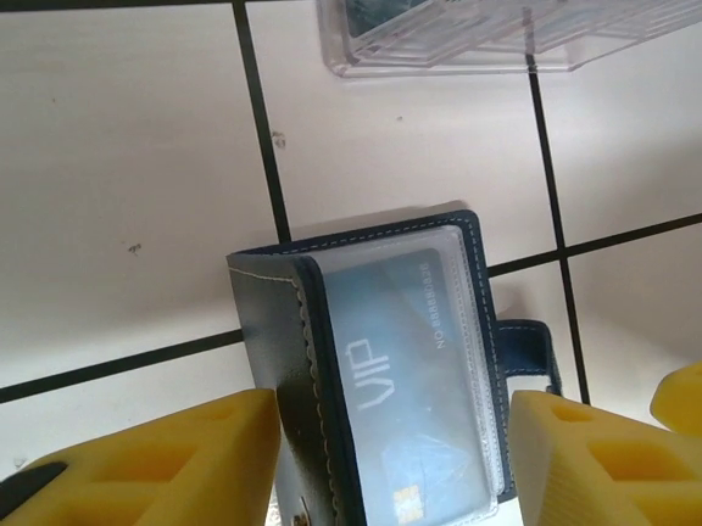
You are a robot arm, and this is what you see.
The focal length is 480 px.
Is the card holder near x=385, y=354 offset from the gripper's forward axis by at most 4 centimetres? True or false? True.
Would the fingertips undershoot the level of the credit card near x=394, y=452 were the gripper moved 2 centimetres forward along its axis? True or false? True.
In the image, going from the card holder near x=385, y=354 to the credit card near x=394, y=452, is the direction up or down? Down.
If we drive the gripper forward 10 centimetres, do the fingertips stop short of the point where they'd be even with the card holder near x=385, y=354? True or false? False.
